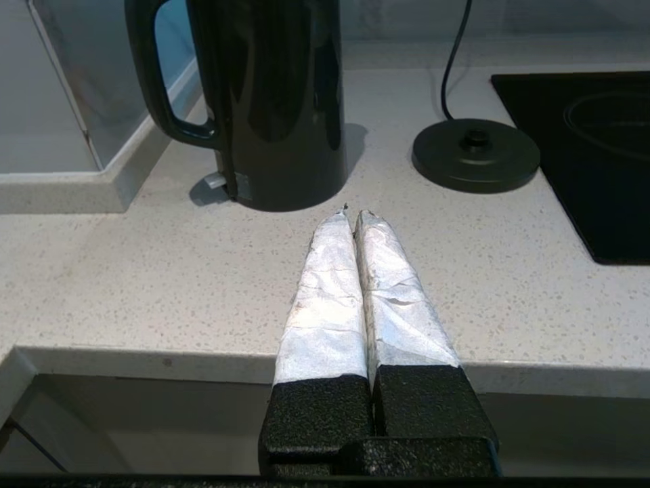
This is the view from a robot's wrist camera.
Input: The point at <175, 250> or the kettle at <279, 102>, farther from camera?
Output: The point at <175, 250>.
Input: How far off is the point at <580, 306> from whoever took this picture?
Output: 13.6 inches.
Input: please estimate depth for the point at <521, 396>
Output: 14.2 inches.
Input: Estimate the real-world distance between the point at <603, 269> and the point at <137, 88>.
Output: 21.2 inches.
